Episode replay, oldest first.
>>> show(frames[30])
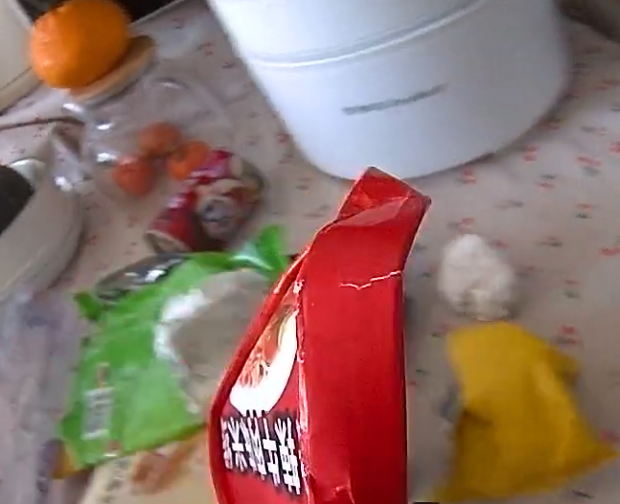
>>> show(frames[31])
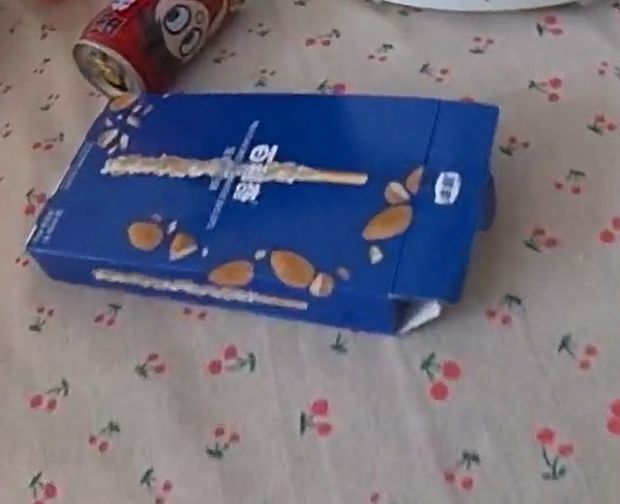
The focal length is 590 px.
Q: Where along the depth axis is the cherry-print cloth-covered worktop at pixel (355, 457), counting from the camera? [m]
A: About 0.222 m from the camera.
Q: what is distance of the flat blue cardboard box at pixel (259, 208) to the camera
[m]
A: 0.257 m, roughly.
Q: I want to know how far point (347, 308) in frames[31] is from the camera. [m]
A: It's 0.238 m away.
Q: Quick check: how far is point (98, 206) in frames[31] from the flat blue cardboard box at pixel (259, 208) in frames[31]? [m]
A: Roughly 0.072 m.
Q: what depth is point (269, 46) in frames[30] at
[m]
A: The depth is 0.428 m.
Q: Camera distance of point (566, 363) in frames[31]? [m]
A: Looks like 0.222 m.
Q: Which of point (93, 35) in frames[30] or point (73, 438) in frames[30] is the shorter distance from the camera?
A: Pretty sure it's point (73, 438) in frames[30].
